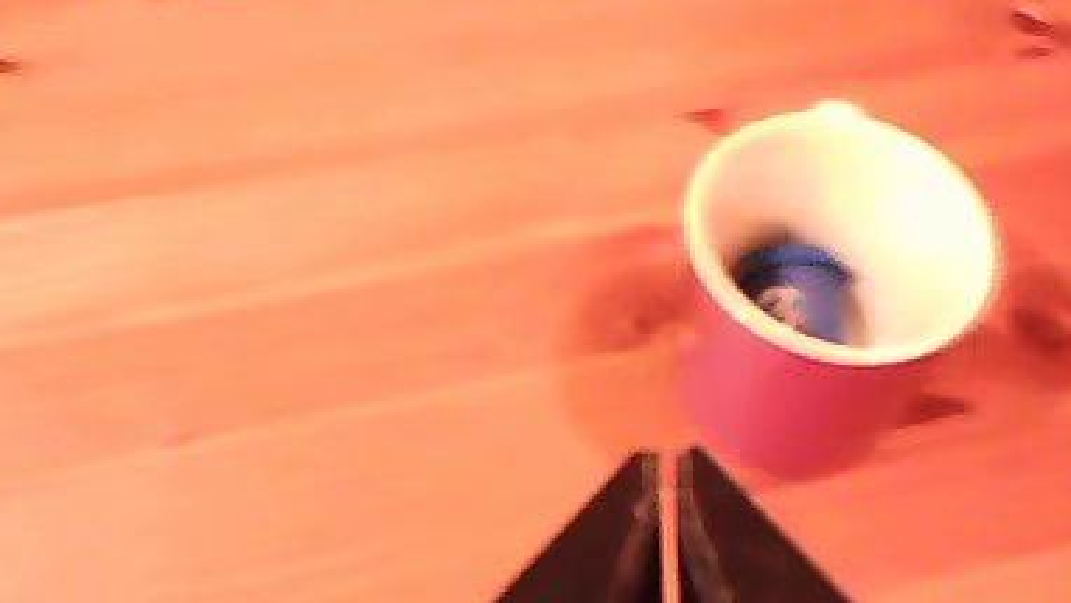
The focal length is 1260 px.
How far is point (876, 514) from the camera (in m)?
0.379
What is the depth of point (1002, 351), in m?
0.420
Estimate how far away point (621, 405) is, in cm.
39.3
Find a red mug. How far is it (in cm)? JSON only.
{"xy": [831, 287], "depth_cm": 38.5}
